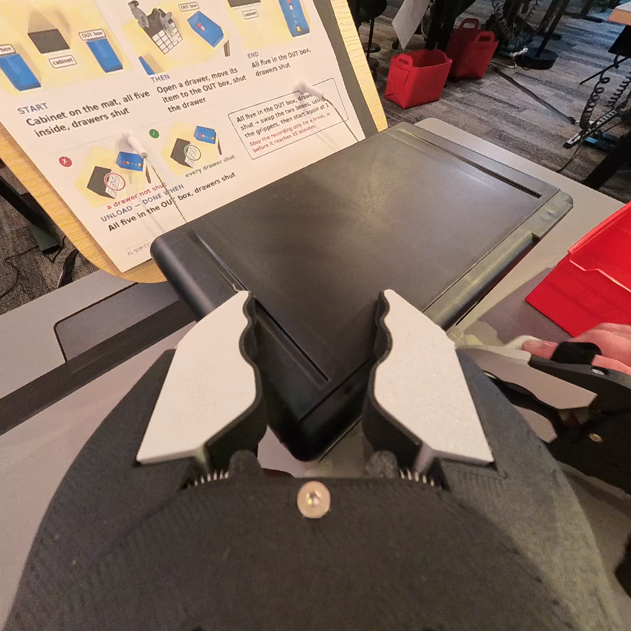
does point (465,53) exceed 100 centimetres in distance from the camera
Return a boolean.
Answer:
true
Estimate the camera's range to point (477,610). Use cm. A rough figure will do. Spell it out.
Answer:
four centimetres
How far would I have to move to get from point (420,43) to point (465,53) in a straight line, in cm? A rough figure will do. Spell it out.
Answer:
ninety-two centimetres
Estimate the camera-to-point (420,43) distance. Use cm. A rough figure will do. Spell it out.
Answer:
three hundred three centimetres
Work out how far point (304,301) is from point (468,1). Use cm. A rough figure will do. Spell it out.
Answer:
three hundred ninety-three centimetres
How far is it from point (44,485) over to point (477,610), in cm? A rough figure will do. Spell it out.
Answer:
forty-one centimetres
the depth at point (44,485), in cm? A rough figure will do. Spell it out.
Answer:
twenty-eight centimetres
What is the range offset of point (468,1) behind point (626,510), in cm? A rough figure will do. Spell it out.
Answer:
two hundred sixteen centimetres
